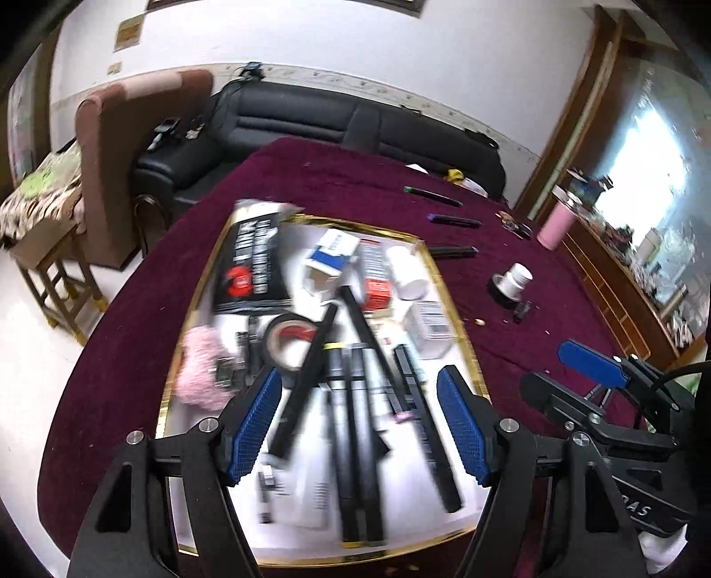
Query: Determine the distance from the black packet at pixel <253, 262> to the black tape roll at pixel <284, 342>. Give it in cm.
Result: 7.7 centimetres
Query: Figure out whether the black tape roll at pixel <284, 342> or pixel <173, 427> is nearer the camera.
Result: Pixel <173, 427>
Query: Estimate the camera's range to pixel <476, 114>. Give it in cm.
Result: 134.9 centimetres
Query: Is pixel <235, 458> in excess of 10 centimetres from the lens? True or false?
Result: False
